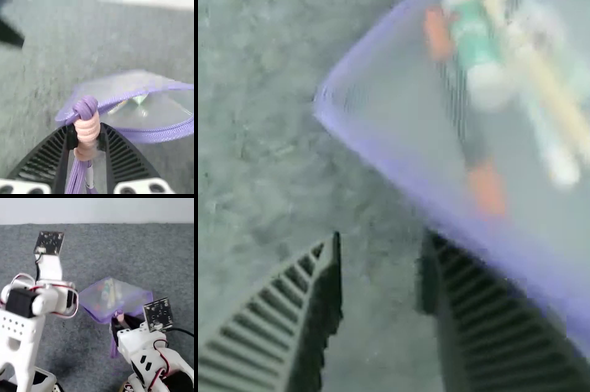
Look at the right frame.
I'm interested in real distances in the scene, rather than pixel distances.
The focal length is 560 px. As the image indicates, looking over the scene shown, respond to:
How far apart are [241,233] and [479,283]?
21.3 centimetres

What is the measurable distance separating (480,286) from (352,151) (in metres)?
0.209

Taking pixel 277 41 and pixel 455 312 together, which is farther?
pixel 277 41

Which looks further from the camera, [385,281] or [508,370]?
[385,281]

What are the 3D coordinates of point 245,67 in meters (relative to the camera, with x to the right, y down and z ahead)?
(-0.080, -0.069, 0.296)

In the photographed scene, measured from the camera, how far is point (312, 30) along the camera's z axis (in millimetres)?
302

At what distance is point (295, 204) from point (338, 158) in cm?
3.3

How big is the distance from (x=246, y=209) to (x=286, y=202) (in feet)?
0.068

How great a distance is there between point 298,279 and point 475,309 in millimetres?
35

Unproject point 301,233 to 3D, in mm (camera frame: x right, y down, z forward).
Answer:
(-49, 19, 295)

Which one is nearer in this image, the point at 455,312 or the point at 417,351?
the point at 455,312

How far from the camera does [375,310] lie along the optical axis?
29.9 cm

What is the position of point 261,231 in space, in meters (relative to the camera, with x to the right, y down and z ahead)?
(-0.069, 0.019, 0.293)

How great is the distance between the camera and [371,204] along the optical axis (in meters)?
0.302

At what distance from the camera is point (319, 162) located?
29.9cm

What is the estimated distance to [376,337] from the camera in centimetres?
29.8

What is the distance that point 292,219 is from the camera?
11.62 inches

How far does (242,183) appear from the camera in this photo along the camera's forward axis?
0.960ft

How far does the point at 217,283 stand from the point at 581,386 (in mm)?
241

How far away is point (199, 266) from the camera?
288 mm

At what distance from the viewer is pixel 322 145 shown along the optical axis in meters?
0.299
